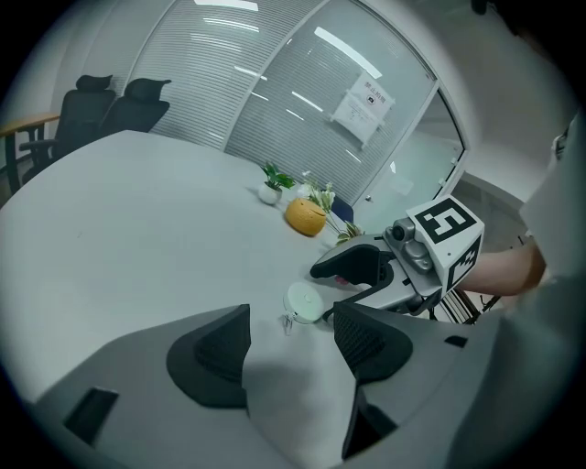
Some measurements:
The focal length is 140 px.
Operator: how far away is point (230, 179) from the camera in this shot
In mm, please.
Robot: 364 mm
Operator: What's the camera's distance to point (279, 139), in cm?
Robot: 82.0 cm
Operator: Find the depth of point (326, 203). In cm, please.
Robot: 46.6 cm
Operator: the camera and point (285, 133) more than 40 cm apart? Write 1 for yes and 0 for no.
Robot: 1
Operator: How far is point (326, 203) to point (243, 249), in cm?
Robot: 36.2 cm
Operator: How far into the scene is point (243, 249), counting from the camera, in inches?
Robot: 7.3 in
